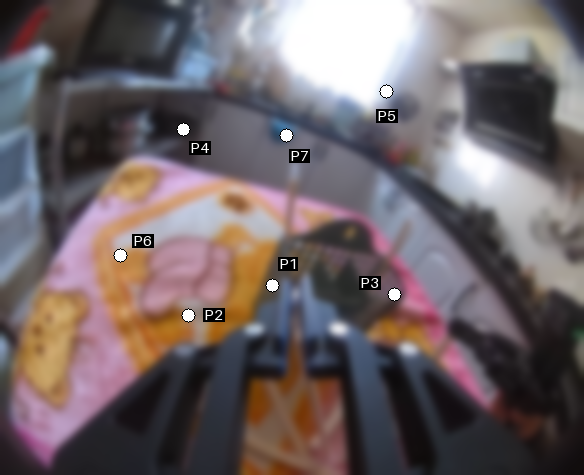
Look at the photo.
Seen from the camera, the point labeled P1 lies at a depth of 26 cm.
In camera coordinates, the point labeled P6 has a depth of 26 cm.
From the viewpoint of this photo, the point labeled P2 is 25 cm away.
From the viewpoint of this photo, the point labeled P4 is 115 cm away.
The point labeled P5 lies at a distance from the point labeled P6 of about 227 cm.
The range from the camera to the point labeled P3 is 28 cm.
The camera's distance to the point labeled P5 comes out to 167 cm.
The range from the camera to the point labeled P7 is 136 cm.
